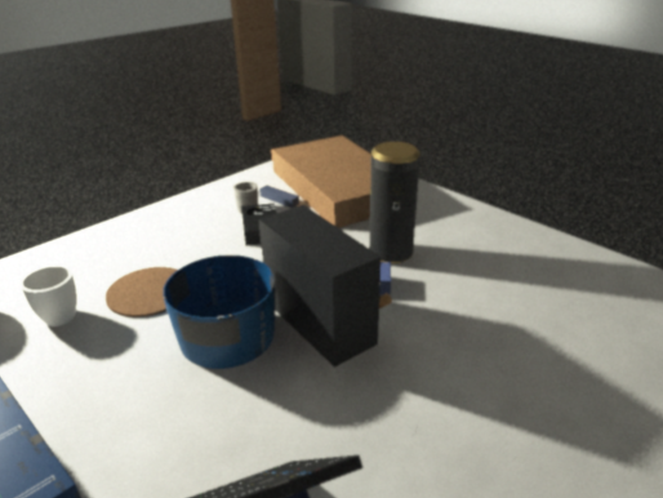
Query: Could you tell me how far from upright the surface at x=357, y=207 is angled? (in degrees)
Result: 0
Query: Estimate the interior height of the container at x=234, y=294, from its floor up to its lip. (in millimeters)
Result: 56
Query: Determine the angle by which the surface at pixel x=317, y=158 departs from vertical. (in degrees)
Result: 90
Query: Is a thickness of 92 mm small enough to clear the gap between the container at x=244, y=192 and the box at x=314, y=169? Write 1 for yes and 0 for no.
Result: 0
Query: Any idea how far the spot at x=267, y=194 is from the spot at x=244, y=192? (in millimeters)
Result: 58
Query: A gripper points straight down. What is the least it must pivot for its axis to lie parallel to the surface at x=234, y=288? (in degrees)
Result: 5
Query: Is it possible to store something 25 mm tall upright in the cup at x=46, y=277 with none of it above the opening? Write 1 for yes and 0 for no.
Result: 1
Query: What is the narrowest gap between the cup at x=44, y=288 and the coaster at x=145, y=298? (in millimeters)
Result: 27
